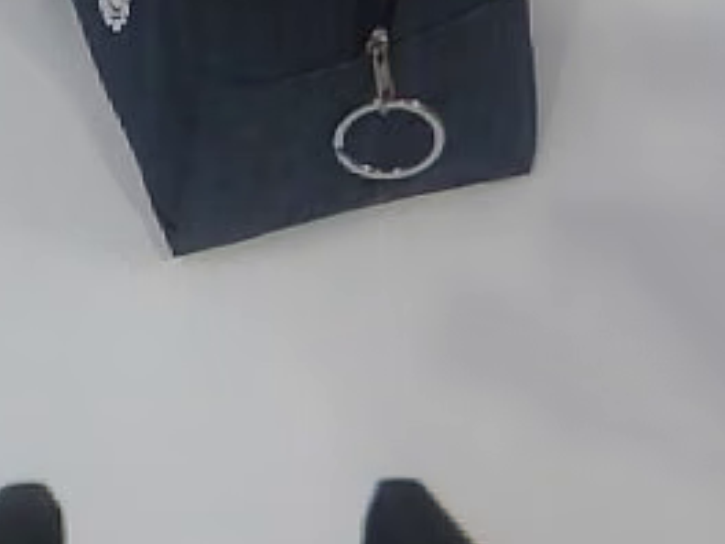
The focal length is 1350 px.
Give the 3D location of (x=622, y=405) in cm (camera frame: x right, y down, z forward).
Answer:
(7.2, 3.7, 39.6)

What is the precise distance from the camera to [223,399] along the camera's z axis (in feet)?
1.305

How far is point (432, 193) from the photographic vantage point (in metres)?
0.425

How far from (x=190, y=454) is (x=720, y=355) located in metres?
0.153

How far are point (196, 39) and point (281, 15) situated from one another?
0.076ft

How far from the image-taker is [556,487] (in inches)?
15.11

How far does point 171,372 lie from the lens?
0.402 metres

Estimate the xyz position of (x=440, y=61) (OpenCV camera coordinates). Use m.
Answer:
(0.021, -0.058, 0.375)

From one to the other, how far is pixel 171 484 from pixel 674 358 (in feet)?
0.485

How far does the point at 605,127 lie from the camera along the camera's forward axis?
44.3 cm

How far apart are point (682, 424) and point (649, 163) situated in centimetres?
8.7

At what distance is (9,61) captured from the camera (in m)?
0.462

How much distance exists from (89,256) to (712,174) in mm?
195

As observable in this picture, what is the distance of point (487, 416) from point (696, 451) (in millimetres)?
56

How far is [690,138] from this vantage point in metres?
0.440

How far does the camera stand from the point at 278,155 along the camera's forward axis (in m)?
0.390

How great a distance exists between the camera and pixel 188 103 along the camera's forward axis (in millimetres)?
366

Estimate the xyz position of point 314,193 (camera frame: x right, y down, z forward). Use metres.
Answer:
(-0.014, -0.024, 0.408)
